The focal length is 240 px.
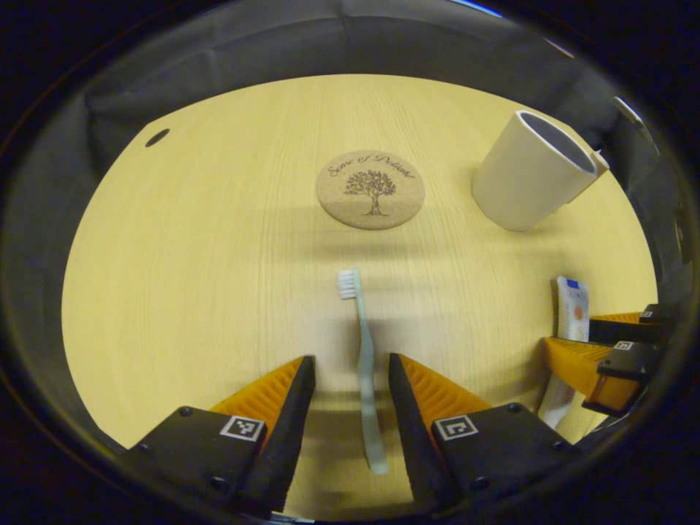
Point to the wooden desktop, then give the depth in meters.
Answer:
(176,255), 0.168 meters

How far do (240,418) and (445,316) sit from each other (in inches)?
5.60

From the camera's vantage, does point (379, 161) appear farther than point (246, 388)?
Yes

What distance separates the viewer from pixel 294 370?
0.12 metres

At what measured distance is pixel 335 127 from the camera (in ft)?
0.70

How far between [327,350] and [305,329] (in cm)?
2.2

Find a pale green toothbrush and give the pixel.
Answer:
[367,375]

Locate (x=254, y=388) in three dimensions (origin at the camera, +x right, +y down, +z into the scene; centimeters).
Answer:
(-4.7, 7.0, 9.2)

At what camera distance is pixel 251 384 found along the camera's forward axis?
0.10 metres

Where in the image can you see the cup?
(526, 181)

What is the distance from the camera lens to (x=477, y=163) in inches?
7.83

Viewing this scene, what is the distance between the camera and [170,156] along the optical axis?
0.21 m

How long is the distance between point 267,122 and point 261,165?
0.09 meters

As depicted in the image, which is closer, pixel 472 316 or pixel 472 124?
pixel 472 316

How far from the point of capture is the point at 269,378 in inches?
4.12

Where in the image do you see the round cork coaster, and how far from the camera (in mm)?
(370, 189), 179 mm

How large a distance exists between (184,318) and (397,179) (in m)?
0.22

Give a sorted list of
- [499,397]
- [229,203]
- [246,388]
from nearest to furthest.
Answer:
1. [246,388]
2. [499,397]
3. [229,203]

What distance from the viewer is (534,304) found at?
151mm

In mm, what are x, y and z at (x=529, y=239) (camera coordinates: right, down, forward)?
(169, -26, 171)

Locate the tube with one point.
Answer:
(571,310)

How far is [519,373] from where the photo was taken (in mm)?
133
